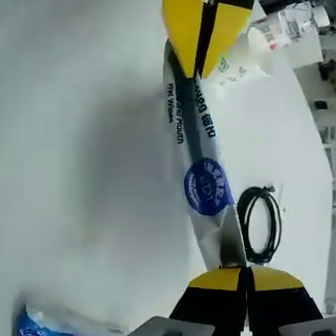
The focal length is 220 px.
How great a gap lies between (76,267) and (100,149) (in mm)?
98

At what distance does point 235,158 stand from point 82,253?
0.806 ft

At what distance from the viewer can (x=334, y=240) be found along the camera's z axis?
0.922 m

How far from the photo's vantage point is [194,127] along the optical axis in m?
0.117

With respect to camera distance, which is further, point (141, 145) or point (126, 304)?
point (141, 145)

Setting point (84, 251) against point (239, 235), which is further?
point (84, 251)

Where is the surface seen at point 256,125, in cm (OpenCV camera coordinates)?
(15.6, -7.8, 36.9)

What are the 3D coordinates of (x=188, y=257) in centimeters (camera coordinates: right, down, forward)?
(1.8, 9.9, 22.9)

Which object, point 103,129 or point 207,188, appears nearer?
point 207,188

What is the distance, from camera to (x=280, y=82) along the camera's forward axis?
0.501 m

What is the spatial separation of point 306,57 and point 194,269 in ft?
7.011

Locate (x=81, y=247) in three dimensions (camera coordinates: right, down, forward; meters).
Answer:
(-0.075, 0.061, 0.161)

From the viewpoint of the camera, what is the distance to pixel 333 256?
0.878 m

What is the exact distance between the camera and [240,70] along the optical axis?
0.239 m

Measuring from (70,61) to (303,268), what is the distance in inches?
25.07

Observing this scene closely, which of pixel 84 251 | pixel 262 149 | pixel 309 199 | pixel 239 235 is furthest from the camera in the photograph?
pixel 309 199

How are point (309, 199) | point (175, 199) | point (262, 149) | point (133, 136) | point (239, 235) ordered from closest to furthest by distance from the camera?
point (239, 235) → point (133, 136) → point (175, 199) → point (262, 149) → point (309, 199)

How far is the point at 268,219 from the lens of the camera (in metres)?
0.355

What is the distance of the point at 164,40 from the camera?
0.246 meters

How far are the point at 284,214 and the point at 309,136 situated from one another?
1.264 ft

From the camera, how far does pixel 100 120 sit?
0.187 metres

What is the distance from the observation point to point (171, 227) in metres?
0.221
